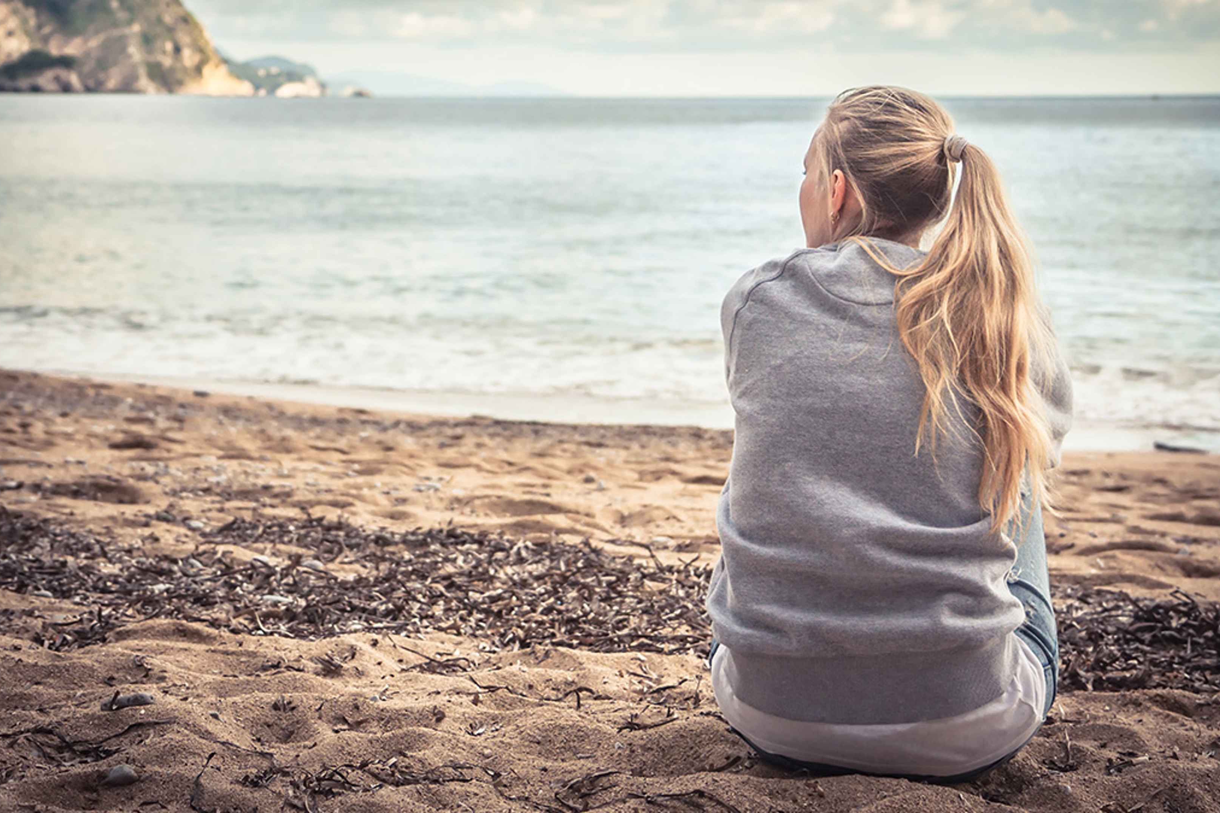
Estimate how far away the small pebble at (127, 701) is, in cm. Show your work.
Endpoints: (100, 705), (154, 696)
Actual span ~ 13.1 cm
Apparent span = sqrt((154 - 100)**2 + (705 - 696)**2) = 55 px
Focal length ~ 1000 px
Depth = focal length * actual span / apparent span = 1000 * 13.1 / 55 = 238.2 cm
